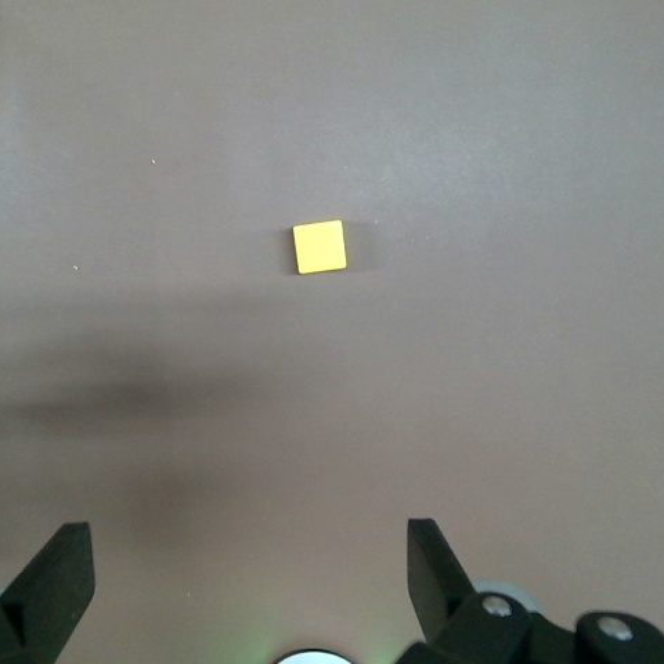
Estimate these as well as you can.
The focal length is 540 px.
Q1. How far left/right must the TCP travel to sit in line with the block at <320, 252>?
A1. Right: 5.0 cm.

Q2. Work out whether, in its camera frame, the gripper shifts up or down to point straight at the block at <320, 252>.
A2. Up.

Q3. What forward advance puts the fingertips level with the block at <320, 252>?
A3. Approximately 40.5 cm.

